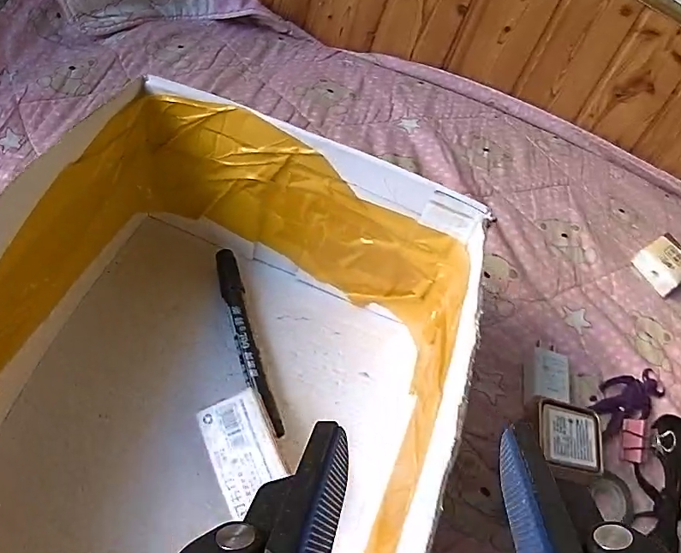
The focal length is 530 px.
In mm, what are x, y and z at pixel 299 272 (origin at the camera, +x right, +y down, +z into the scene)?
(-29, -3, 369)

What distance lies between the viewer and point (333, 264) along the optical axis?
1.147ft

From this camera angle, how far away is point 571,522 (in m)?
0.077

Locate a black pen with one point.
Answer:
(249, 339)

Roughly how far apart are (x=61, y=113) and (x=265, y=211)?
0.856ft

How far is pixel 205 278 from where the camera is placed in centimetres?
35.2

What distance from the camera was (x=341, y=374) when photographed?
1.096 feet

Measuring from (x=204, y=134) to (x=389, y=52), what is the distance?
38.8 cm

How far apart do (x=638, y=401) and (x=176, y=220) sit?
37.9cm

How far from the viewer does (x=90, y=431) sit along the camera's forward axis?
270 mm

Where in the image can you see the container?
(449, 320)

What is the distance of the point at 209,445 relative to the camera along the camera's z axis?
270mm

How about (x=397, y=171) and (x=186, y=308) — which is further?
(x=186, y=308)

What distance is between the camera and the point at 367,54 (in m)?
0.619

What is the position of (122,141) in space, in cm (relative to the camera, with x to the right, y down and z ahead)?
(-13.6, -8.2, 29.7)

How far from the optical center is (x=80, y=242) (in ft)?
0.987

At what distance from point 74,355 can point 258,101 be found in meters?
0.307

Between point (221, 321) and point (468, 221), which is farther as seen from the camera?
point (221, 321)

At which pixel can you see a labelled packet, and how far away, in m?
(239, 463), 0.263 m

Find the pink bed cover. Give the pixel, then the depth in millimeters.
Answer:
[594, 200], 541 millimeters
